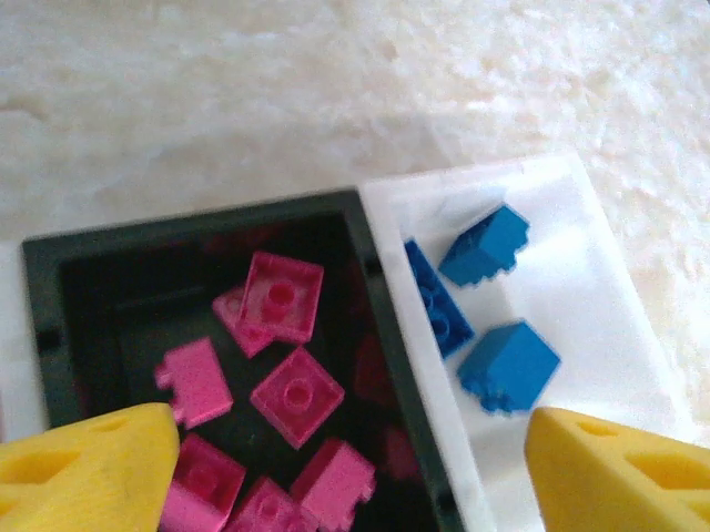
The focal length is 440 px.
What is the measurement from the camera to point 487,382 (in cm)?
22.3

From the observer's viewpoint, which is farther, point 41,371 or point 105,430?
point 41,371

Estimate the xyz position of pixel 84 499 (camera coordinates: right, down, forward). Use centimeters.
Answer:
(-3.9, 3.4, 6.4)

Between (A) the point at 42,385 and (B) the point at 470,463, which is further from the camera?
(B) the point at 470,463

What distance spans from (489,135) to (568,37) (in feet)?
0.461

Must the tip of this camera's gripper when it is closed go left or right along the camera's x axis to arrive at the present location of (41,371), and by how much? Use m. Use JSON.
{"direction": "left", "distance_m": 0.094}

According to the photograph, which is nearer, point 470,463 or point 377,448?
point 470,463

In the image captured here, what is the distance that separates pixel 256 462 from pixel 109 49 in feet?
0.793

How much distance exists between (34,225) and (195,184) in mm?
80

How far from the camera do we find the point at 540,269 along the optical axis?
243 mm

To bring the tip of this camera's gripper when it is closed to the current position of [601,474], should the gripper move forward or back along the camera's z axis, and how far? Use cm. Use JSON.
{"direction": "back", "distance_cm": 2.6}

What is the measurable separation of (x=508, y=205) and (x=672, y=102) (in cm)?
26.9

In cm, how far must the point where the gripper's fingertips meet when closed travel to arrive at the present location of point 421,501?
9.0

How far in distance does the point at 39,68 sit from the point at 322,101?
0.516 feet

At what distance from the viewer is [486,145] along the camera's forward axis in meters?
0.305

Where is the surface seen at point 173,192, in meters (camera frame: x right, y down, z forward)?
(-0.095, -0.042, 0.236)

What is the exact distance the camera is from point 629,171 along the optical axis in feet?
1.109

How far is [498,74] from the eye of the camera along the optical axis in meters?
0.327

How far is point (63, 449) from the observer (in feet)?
0.232

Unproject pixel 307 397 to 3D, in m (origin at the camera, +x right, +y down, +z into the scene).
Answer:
(-0.019, 0.059, 0.203)

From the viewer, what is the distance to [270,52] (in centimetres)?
27.7

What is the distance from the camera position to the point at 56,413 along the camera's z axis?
129 mm

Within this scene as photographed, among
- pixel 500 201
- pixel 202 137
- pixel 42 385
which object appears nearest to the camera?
pixel 42 385

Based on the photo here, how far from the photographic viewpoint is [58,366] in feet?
0.435

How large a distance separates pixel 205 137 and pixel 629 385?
0.840 feet

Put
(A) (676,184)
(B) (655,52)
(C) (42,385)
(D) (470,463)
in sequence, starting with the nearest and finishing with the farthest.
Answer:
(C) (42,385) → (D) (470,463) → (A) (676,184) → (B) (655,52)

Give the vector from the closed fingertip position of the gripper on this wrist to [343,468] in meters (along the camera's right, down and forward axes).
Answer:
(-0.003, 0.053, 0.096)
